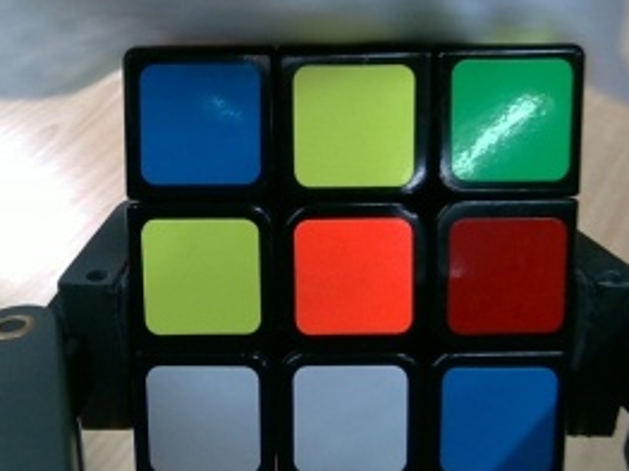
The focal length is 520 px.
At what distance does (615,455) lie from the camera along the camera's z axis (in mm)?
136

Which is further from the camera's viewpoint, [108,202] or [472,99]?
[108,202]

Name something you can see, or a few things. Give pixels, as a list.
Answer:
- wipe (127,5)

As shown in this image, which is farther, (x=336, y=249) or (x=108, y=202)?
(x=108, y=202)

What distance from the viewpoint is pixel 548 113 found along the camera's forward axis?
6.8 centimetres

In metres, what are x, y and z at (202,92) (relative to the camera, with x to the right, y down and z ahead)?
(-0.015, -0.019, 0.066)

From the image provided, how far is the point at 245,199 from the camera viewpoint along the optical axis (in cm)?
6.9

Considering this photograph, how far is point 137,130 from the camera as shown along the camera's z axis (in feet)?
0.220

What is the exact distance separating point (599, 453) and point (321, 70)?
0.124 metres

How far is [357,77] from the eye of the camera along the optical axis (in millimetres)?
67

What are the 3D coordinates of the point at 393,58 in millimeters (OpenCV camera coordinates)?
(10, -23, 67)

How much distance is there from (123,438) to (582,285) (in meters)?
0.132

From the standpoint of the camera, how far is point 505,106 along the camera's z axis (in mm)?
67

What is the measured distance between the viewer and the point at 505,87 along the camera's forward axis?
6.7 centimetres

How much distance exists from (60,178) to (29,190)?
0.60 inches

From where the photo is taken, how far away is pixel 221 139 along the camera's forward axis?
2.65 inches
